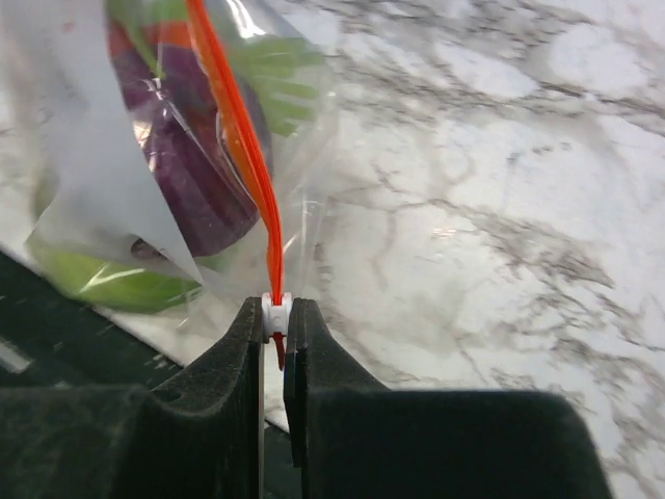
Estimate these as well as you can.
1. Estimate the distance between the camera and the surface at [429, 247].
32.1 centimetres.
2. For this image, determine the depth of the surface at [443, 273].
32.1 centimetres.
3. What's the range from the camera to the surface at [20, 428]?
3.0 centimetres.
4. how far is it the surface at [467, 259] to the surface at [656, 473]
19.5 centimetres.
5. In this image, is the surface at [431, 355] over 50 centimetres away from the camera? Yes or no?
No.
6. Tell me if the surface at [454, 151] is nearer to the camera than 20 centimetres. Yes or no?
No.
7. depth from camera for the surface at [656, 473]
31.9 centimetres.
